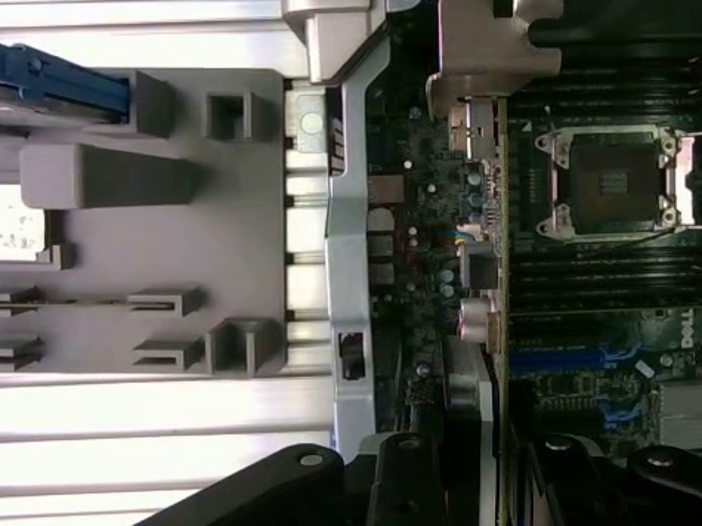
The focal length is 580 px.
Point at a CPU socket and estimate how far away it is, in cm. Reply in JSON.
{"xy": [612, 183], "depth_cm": 38.0}
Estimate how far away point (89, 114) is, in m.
0.328
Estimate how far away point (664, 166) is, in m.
0.380
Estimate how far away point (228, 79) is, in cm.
38.8
